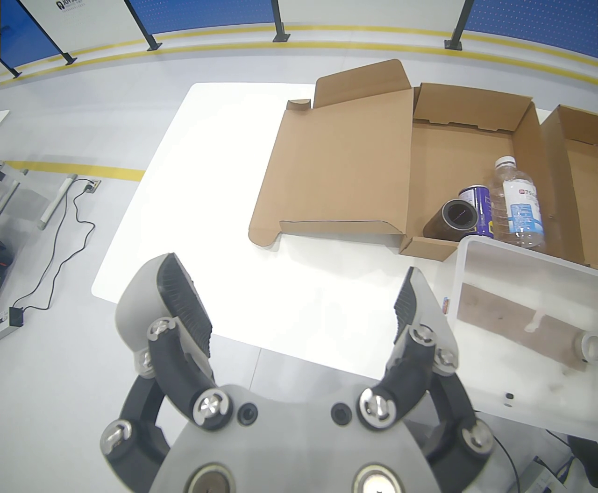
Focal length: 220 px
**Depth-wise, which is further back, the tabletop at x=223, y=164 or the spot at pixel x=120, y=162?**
The spot at pixel x=120, y=162.

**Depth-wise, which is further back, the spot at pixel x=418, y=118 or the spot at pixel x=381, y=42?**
The spot at pixel x=381, y=42.

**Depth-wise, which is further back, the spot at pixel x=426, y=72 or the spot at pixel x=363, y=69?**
The spot at pixel x=426, y=72.

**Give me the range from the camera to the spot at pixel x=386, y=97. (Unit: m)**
Approx. 0.417 m.

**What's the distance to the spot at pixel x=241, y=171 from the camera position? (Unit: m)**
Approx. 0.476 m.

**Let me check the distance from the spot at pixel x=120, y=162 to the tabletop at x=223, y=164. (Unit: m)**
Approx. 1.758 m.

